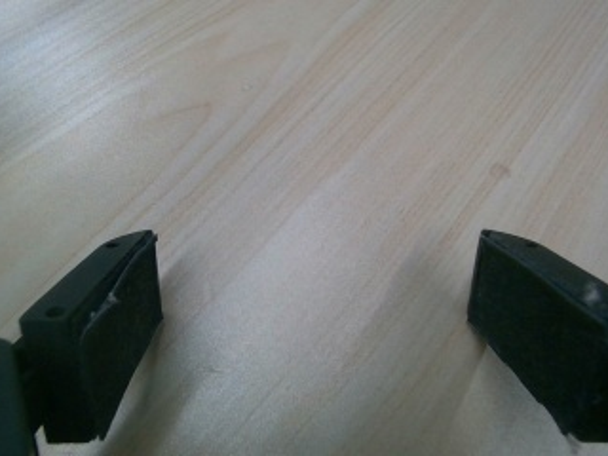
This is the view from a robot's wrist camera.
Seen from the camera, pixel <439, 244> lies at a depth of 5 in.
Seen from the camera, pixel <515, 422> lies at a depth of 4 in.
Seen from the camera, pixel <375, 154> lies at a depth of 5 in.
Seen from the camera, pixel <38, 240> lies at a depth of 4 in.
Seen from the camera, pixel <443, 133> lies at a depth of 5 in.
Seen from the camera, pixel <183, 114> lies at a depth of 5 in.
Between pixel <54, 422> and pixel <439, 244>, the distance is 4 in.
